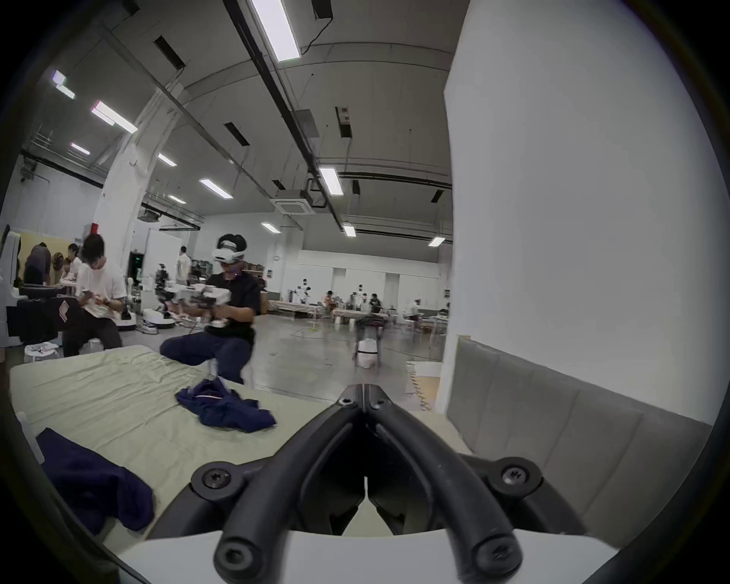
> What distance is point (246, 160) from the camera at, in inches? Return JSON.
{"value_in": 233.9}
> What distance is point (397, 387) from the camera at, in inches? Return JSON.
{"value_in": 92.1}
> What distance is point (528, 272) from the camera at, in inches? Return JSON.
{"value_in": 23.0}
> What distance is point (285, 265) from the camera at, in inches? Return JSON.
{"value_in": 359.0}
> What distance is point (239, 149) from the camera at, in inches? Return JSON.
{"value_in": 208.8}
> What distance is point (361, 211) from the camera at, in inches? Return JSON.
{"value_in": 391.7}
